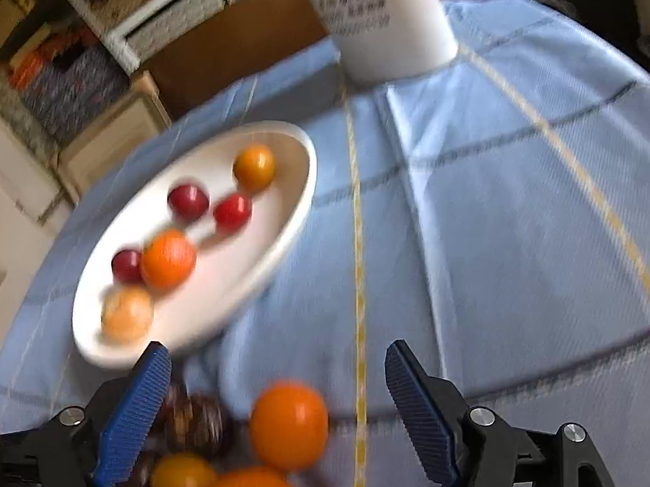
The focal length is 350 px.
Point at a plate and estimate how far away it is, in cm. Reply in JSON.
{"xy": [234, 271], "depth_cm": 25.3}
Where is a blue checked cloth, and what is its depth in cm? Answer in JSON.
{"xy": [497, 263], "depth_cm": 15.6}
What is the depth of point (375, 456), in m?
0.131
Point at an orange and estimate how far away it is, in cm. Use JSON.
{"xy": [287, 425], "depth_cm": 13.3}
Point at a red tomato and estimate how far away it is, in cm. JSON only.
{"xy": [234, 212], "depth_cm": 26.9}
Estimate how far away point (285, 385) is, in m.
0.150
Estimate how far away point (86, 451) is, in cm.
6.5
